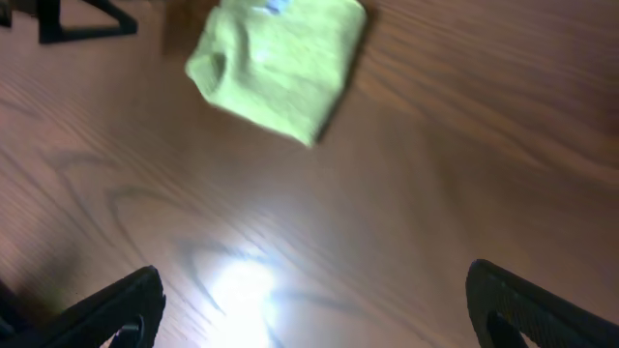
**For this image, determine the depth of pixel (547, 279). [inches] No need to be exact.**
~10 inches.

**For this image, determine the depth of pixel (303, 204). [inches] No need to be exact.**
~12 inches.

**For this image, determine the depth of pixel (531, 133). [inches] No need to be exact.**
~10 inches.

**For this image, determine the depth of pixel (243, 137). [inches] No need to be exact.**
~13 inches.

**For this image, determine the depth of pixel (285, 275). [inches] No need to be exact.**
~12 inches.

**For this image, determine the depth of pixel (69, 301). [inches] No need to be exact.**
~13 inches.

